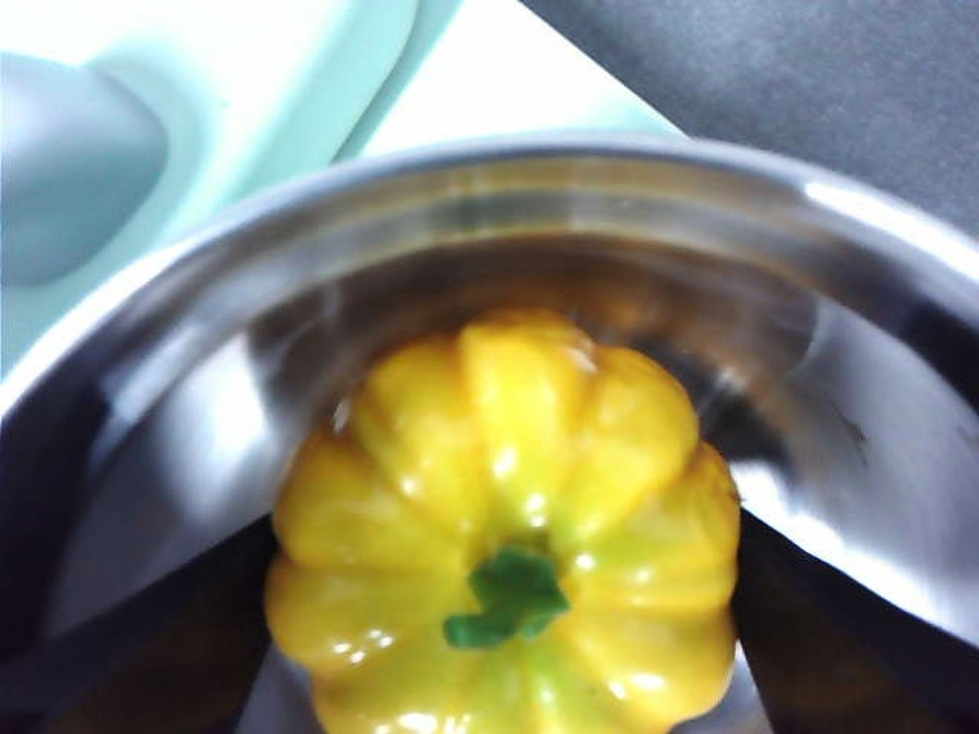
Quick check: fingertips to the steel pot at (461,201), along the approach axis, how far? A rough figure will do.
1 cm

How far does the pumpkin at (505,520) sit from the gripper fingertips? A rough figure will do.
3 cm

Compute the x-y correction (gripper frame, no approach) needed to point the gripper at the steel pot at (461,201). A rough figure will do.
Left 1 cm, then up 6 cm

